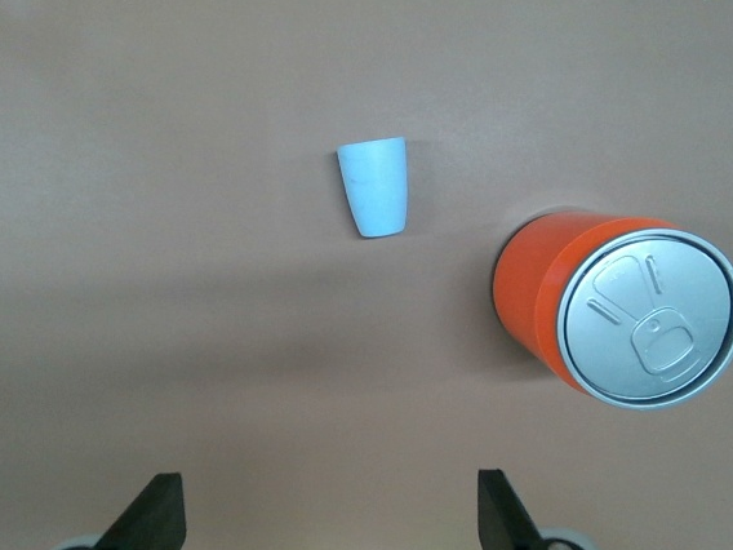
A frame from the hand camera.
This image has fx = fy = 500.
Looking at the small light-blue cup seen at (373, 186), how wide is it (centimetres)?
Probably around 7.2 cm.
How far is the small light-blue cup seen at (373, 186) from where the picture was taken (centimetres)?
Estimated at 55.3 cm.
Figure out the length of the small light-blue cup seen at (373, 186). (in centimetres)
11.0 cm or so.
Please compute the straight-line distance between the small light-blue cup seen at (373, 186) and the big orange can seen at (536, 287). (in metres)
approx 0.205 m
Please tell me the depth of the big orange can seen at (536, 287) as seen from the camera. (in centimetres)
The big orange can seen at (536, 287) sits about 48.5 cm away.
